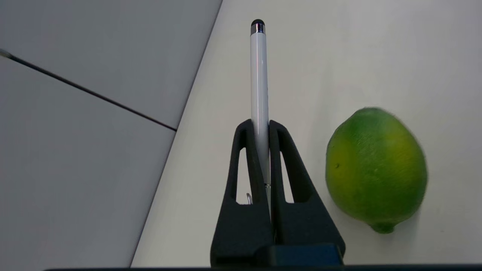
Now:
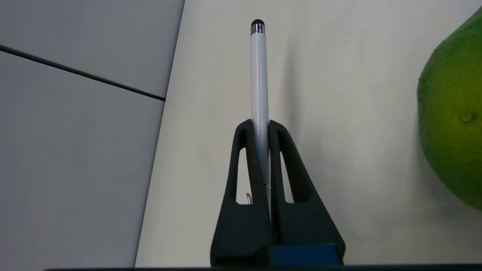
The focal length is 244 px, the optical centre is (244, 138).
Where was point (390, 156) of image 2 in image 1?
[319, 185]
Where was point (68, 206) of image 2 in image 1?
[100, 199]
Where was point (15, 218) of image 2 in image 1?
[69, 201]
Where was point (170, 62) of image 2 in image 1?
[183, 103]
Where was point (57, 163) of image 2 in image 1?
[100, 166]
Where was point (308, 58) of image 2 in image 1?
[279, 117]
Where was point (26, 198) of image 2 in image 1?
[78, 188]
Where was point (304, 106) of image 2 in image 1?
hidden
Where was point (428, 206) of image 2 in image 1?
[337, 217]
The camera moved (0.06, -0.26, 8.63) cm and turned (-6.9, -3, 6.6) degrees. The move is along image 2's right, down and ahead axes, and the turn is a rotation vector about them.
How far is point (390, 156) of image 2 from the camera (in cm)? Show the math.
In image 1: (319, 185)
Lens distortion: small
Corrected for the turn = (319, 185) rotated by (6.9, 3, -6.6) degrees = (335, 146)
Disparity in x = 335 − 390 = -55 px
Pixels from centre = 335 − 244 = 91 px
Depth = (focal length × move right − pixels from centre × move ahead) ÷ disparity = (244 × 0.06 − 91 × 8.63) ÷ (-55) = (14.64 − 785.33) ÷ (-55) = -770.69 ÷ (-55) = 14.0 cm
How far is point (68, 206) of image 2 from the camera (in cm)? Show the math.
In image 1: (100, 199)
Lens distortion: small
Corrected for the turn = (100, 199) rotated by (6.9, 3, -6.6) degrees = (126, 182)
Disparity in x = 126 − 68 = 58 px
Pixels from centre = 126 − 244 = -118 px
Depth = (focal length × move right − pixels from centre × move ahead) ÷ disparity = (244 × 0.06 − (-118) × 8.63) ÷ 58 = (14.64 − (-1018.34)) ÷ 58 = 1032.98 ÷ 58 = 17.8 cm
